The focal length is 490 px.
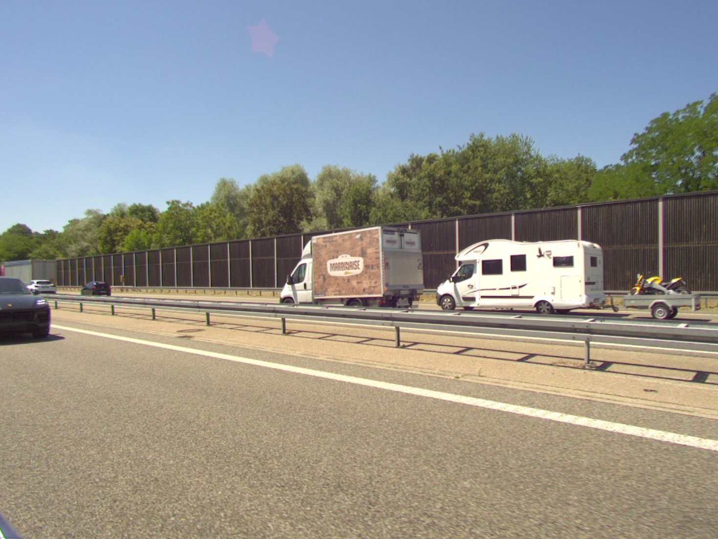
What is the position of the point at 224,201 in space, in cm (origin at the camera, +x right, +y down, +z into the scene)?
(-2029, -998, 7444)

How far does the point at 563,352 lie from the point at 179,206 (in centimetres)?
6030

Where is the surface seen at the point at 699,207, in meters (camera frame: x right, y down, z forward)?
(16.45, -2.91, 22.99)

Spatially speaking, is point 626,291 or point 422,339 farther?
point 626,291

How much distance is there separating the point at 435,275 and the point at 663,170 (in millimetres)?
23699

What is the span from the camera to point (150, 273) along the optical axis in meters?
64.9

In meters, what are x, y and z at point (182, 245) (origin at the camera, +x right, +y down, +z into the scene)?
(-21.96, -2.92, 61.53)

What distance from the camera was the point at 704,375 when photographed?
272 inches

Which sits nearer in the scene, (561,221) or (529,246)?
(529,246)

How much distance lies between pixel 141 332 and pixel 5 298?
4.53m

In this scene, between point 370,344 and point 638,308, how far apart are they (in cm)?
1017

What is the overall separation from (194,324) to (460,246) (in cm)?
980

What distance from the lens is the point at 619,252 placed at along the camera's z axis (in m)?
16.3

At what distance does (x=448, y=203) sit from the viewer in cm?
4548

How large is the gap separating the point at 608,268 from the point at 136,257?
64.3 metres

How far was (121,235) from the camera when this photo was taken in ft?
248

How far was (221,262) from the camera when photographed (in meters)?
52.6

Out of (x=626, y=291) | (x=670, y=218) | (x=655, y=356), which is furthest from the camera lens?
(x=670, y=218)

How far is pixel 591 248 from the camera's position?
16.9 metres

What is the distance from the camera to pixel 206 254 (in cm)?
5480

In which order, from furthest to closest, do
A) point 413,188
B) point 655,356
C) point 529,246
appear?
point 413,188, point 529,246, point 655,356

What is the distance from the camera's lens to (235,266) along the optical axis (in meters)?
50.7

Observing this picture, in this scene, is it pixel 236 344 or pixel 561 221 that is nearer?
pixel 236 344
